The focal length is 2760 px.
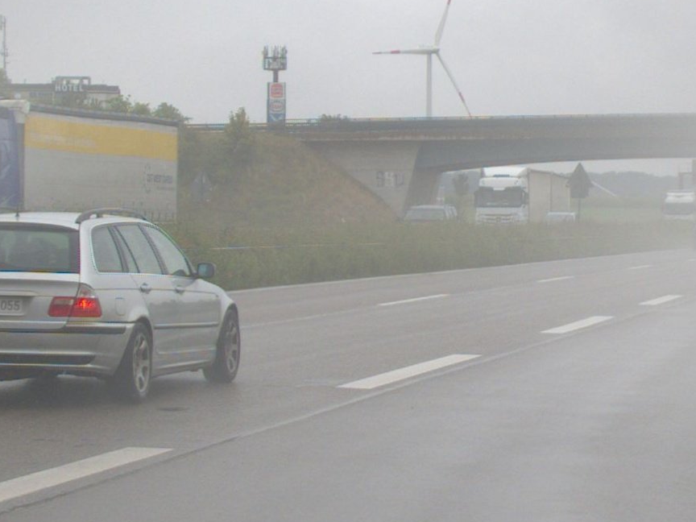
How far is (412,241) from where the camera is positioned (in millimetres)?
67097

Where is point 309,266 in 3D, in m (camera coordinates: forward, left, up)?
(55.70, 0.77, -0.10)

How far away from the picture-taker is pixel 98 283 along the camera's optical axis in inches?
749

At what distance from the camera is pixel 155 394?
21097 mm

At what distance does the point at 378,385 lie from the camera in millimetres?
22737

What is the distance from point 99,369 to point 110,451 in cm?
79

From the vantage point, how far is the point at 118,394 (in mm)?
18572

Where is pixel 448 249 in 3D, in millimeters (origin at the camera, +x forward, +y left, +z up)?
(70709, -2562, 289)

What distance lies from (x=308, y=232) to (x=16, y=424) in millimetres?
40890

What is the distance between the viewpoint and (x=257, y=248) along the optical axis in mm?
52225

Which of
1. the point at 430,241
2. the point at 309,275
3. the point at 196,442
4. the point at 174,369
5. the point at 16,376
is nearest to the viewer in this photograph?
the point at 196,442

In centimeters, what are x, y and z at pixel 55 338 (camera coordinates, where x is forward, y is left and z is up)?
(1843, 195, -51)

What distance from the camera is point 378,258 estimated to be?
62139mm

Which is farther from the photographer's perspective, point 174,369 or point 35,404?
point 174,369

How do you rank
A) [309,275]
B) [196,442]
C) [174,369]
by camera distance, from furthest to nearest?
[309,275] → [174,369] → [196,442]

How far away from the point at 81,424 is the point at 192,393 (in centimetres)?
253

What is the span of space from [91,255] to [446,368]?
7.41m

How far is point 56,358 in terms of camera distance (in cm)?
1845

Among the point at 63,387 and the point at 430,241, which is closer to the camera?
the point at 63,387

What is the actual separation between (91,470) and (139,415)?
4.07m

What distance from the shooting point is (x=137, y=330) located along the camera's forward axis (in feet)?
66.8

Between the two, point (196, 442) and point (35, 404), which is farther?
point (35, 404)

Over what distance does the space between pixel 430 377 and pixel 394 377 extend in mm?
454
